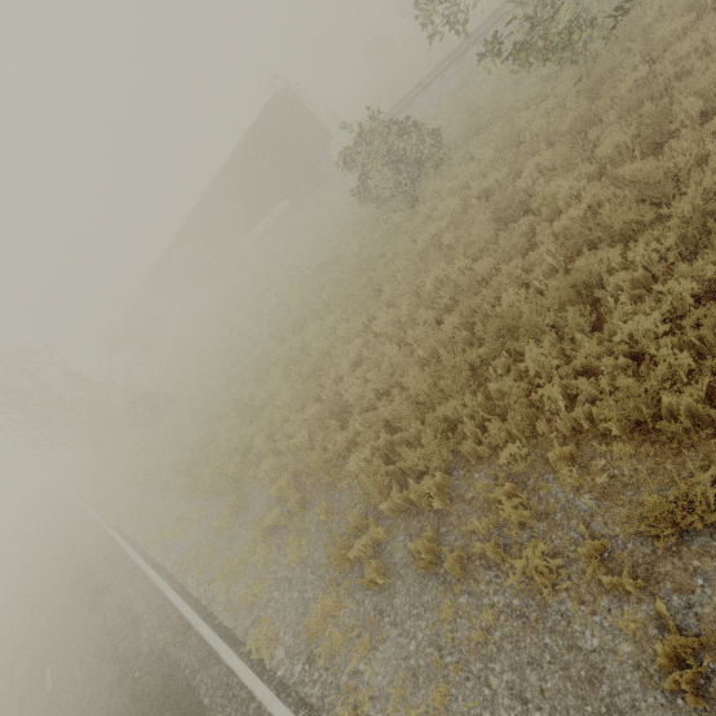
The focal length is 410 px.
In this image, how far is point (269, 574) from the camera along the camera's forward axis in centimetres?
728

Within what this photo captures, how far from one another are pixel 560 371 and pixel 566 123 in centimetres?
595

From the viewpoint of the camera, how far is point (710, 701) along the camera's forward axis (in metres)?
2.74

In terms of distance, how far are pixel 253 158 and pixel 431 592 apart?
2604cm

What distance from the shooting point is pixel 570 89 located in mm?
9533

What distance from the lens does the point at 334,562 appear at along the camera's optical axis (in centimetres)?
568

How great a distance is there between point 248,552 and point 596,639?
6.49m

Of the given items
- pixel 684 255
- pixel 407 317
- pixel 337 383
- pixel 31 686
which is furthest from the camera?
pixel 31 686

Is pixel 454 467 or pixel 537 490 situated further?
pixel 454 467

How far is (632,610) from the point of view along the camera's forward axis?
3.34 meters

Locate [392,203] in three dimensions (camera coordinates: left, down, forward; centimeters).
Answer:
(-115, -515, 1412)

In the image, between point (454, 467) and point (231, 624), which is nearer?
point (454, 467)

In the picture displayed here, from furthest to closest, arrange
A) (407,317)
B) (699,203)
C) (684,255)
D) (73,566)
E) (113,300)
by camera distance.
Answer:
(113,300) > (73,566) > (407,317) > (684,255) > (699,203)

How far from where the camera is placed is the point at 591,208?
6.99 metres

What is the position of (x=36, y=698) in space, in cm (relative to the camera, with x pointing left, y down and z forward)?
(898, 953, 1119)

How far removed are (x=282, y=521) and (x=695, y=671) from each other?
6311 mm

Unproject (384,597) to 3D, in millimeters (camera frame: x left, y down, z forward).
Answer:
(-341, 3106, 5200)

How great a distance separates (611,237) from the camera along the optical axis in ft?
20.9

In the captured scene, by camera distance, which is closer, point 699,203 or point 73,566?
point 699,203

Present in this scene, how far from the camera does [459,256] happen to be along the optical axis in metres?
8.84

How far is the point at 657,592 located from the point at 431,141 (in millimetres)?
11959

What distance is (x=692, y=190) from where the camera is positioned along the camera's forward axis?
16.3ft
